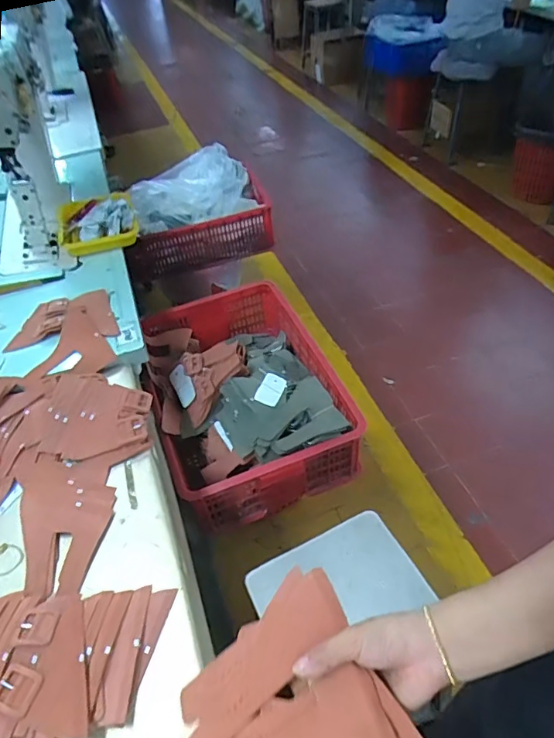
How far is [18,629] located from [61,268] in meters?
0.811

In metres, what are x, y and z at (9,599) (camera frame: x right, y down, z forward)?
(-0.356, 0.307, 0.648)

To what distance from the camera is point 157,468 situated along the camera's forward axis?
0.815 meters

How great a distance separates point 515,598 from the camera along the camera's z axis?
39.0cm

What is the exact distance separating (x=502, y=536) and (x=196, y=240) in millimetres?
1338

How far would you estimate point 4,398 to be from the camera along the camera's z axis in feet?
2.894

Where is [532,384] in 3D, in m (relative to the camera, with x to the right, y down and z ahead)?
(0.934, 0.055, 1.777)

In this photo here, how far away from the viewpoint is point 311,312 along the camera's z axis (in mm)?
2073

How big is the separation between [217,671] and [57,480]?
0.470 meters

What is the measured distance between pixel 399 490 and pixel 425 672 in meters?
1.111

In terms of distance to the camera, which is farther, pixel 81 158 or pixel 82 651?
pixel 81 158

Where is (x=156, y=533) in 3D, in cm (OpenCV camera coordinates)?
(-17.9, 24.4, 72.3)

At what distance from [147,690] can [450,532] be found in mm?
1036

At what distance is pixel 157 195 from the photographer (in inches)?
65.66

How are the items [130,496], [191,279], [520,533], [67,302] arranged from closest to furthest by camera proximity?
[130,496] < [67,302] < [520,533] < [191,279]

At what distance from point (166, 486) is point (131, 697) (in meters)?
0.301

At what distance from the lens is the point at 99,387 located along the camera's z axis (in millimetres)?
886

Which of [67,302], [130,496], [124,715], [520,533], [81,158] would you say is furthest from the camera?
[81,158]

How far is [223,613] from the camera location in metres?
1.307

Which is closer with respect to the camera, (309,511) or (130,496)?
(130,496)

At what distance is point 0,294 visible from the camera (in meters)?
1.097

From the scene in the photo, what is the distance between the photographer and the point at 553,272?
6.842 ft

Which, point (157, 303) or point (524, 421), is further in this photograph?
point (157, 303)
